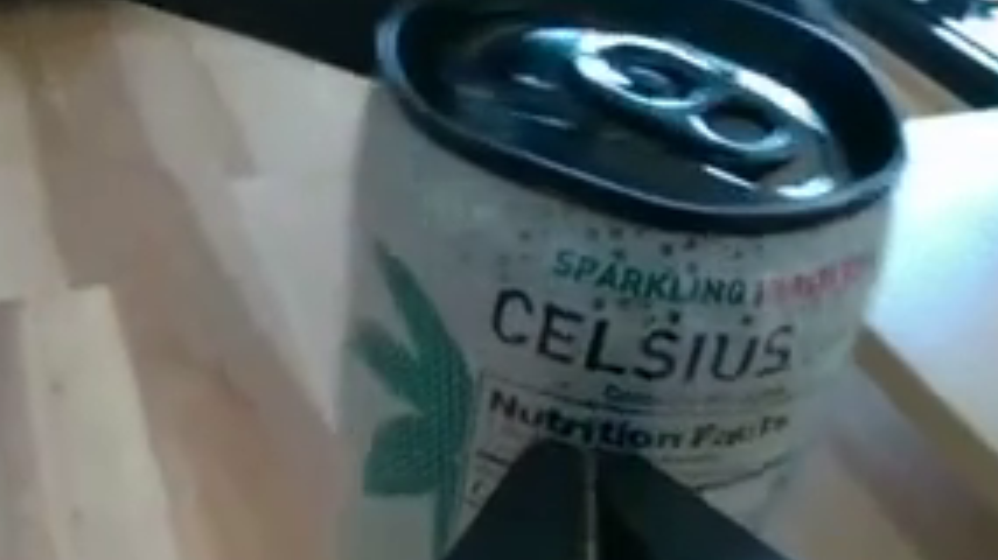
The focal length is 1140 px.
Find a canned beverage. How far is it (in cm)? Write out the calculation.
Location: (635, 138)
Opposite edges: (353, 303), (856, 334)
Span in pixels = √((856 - 353)² + (334 - 303)²) = 504 px
True span ≈ 5.2 cm
Distance = focal length · true span / span in pixels = 1140 · 5.2 / 504 = 11.8 cm
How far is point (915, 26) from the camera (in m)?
0.523
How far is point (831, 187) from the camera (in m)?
0.115
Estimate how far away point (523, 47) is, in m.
0.124
